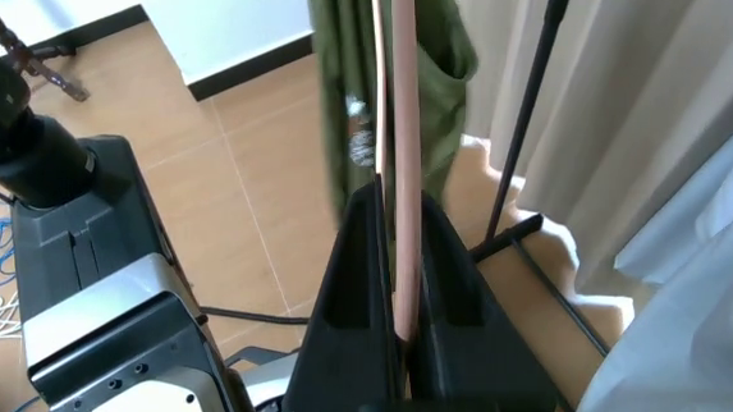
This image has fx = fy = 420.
The distance from the camera to the spot at <257, 30> minus the distance to the spot at <51, 156> comes out to 52.0 in.
As the crow flies, the spot at <41, 14> to the spot at <516, 265> is 95.1 in.
From where the picture was taken, the spot at <558, 292> is about 42.9 in away.
The distance between the lens and the spot at <516, 265> is 45.5 in.
Between the spot at <310, 243> and the spot at <41, 14>, the nearer to the camera turns out to be the spot at <310, 243>.
The estimated depth of the spot at <297, 320> from the camera is 46.2 in.
The direct distance between the spot at <297, 320> and the spot at <257, 30> works out to 48.7 in.
